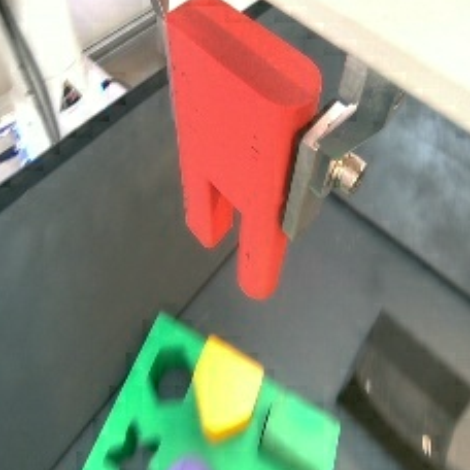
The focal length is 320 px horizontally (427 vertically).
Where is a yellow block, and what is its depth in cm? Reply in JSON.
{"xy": [227, 382], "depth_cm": 31.6}
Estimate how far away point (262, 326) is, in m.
0.451
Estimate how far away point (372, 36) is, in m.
0.066
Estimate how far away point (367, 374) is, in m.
0.412
